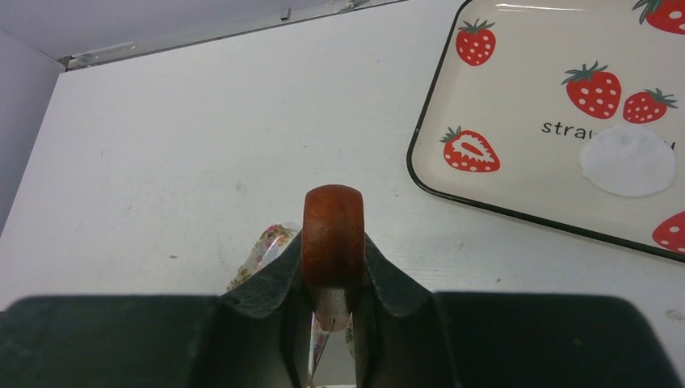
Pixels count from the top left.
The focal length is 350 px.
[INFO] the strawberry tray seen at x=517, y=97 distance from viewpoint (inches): 14.8
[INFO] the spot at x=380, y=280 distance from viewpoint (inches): 3.5
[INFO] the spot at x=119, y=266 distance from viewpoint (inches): 19.4
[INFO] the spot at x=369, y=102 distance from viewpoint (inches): 17.3
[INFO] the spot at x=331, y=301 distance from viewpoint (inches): 3.8
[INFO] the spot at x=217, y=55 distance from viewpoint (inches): 22.1
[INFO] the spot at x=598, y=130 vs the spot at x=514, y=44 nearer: spot at x=598, y=130
